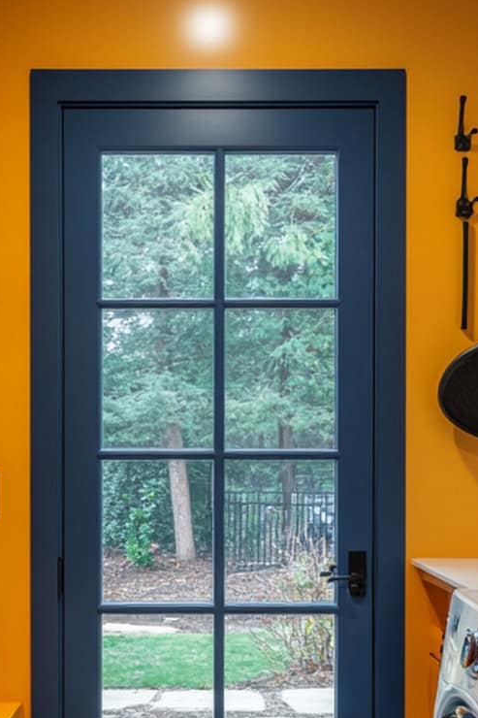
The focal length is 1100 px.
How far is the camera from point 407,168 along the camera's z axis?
2.89 meters

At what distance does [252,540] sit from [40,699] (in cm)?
68

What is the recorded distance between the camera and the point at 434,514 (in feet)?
9.26

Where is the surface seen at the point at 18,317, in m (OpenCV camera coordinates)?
(-0.57, -0.10, 2.84)

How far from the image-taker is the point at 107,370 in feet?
9.38

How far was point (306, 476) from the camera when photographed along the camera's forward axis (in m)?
2.84

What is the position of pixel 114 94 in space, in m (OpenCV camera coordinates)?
(-0.32, -0.66, 2.88)

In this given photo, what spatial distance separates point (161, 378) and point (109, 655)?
0.73 m

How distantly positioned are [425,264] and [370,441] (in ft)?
1.55

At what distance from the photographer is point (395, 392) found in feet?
9.31

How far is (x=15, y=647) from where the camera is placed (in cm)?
276

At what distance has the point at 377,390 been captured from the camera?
284 cm

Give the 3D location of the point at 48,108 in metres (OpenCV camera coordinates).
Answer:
(-0.49, -0.63, 2.88)

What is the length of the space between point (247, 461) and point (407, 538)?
0.46m

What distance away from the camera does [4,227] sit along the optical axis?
286 cm

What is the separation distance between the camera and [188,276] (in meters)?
2.88

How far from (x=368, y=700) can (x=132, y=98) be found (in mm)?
1657

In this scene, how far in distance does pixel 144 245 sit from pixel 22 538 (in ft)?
2.68
